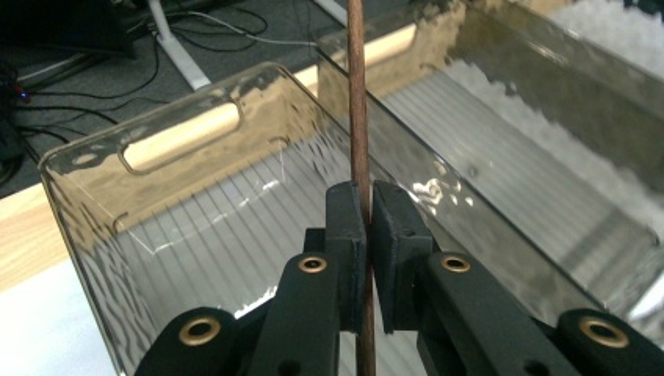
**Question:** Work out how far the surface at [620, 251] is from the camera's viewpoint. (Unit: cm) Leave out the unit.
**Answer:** 25.5

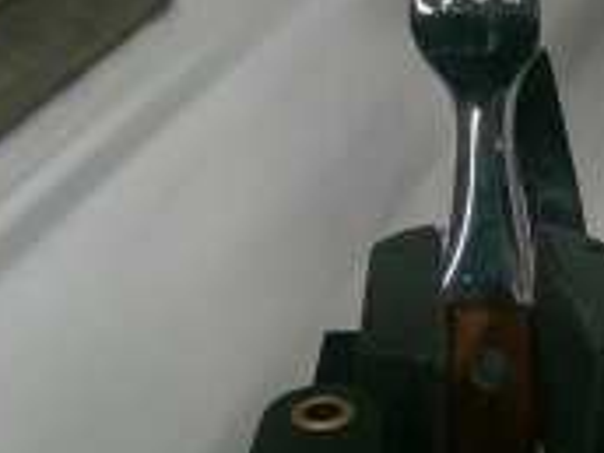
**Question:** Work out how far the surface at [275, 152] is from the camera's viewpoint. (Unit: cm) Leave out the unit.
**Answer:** 19.9

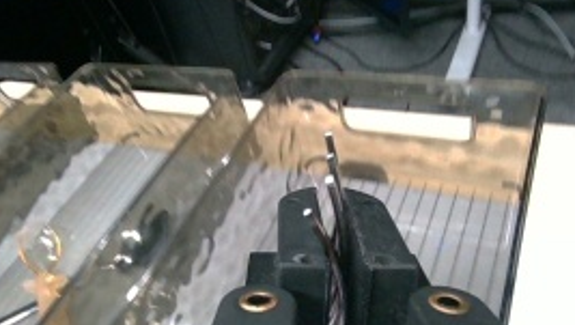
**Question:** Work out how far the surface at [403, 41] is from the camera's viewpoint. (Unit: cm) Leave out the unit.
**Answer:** 163.8

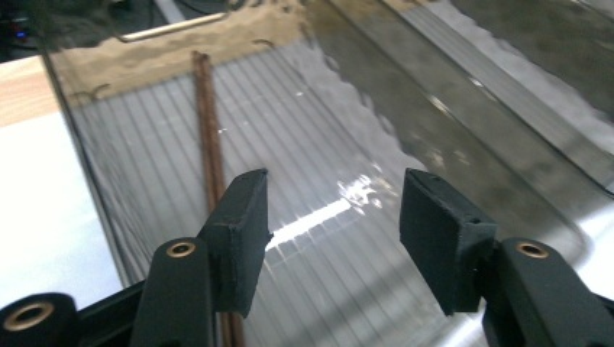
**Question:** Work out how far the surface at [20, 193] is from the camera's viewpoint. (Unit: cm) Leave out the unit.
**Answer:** 18.5

